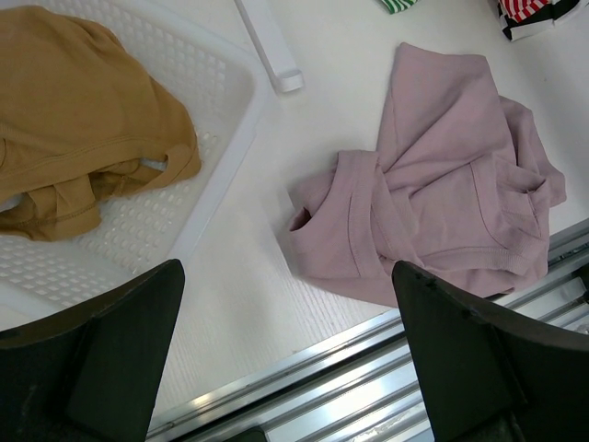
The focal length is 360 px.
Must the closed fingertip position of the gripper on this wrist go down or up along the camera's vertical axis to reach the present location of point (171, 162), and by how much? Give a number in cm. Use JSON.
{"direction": "up", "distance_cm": 7.9}

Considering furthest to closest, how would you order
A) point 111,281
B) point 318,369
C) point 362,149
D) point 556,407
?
point 362,149 → point 318,369 → point 111,281 → point 556,407

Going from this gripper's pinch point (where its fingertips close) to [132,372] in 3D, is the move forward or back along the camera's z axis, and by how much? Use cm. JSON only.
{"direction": "back", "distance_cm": 4.6}

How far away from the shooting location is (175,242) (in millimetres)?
277

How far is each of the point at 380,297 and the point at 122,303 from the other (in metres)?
0.319

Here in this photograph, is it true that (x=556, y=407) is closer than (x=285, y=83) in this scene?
Yes

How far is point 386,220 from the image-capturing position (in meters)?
0.371

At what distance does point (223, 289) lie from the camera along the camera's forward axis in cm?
37.1

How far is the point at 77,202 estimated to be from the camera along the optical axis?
1.063ft

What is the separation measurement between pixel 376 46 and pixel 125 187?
0.341 metres

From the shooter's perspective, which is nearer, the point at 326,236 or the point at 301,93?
the point at 326,236

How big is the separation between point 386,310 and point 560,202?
0.845 ft

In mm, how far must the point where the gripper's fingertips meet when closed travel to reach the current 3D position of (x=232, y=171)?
162

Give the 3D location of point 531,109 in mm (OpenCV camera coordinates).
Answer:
(306, -150, 461)

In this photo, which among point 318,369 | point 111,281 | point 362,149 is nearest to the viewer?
point 111,281

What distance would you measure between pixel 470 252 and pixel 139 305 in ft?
1.218

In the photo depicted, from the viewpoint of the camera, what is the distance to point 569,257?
1.428 ft

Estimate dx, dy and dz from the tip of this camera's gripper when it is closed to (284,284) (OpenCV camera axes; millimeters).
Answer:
(-10, 44, 232)

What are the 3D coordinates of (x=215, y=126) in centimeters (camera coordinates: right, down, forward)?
(-8.8, -10.7, 39.2)

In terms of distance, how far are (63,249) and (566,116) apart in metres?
0.618

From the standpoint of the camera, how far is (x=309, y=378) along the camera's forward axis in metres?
0.372

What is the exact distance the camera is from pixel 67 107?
31.0cm

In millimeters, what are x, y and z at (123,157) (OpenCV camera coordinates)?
(-165, -64, 341)

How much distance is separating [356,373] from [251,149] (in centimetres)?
26.7

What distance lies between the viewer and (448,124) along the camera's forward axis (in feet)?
1.376

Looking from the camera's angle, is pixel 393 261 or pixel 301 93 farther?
pixel 301 93

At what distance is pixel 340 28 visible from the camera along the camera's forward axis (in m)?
0.444
